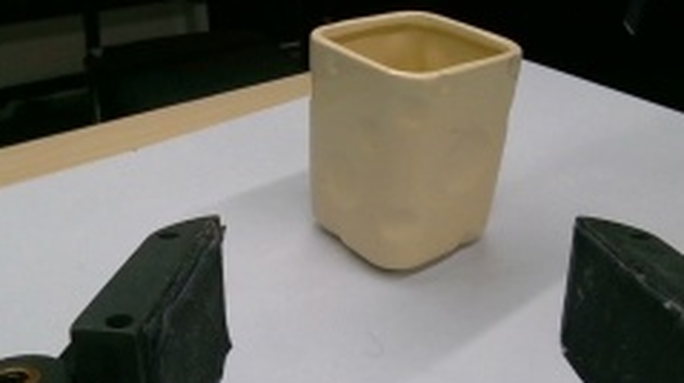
Query: What's the minimum gripper opening that fits around the cup located at (393, 170)?
Result: 98 mm
Query: How long is the cup located at (393, 170)?
Result: 138 mm
